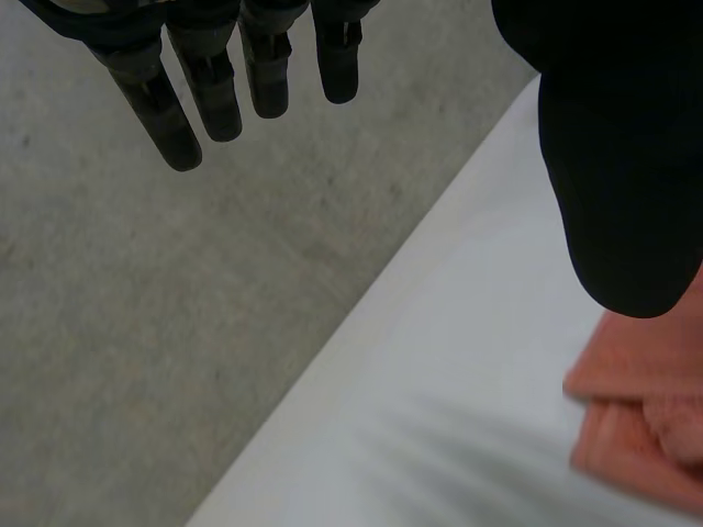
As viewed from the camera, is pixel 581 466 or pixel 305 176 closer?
pixel 581 466

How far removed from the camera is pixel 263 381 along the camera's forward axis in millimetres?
646

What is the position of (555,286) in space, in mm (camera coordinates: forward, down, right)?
(356, 16, 168)

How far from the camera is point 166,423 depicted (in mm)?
588

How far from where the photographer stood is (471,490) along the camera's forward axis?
0.271 metres

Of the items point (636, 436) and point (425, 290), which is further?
point (425, 290)

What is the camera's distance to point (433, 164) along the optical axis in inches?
31.66

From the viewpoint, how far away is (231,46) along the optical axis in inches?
26.09

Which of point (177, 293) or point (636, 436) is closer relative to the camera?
point (636, 436)

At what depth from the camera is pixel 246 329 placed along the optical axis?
64.2 cm

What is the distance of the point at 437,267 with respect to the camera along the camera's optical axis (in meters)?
0.564

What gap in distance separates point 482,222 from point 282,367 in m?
0.362

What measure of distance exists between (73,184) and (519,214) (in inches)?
22.33

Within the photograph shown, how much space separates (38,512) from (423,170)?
0.752m

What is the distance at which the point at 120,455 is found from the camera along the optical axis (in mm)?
563

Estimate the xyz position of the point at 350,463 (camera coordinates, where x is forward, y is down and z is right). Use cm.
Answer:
(38.8, 17.8, -0.2)

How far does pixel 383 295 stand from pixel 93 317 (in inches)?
15.56
